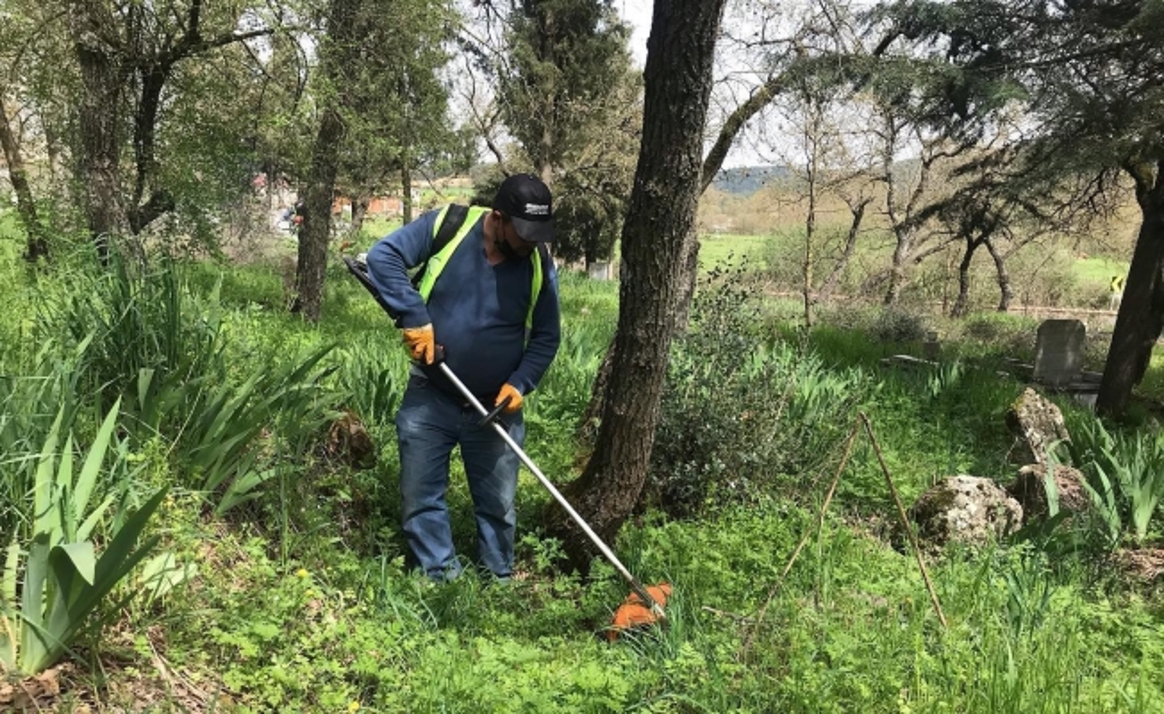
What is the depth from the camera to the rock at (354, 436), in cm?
371.3
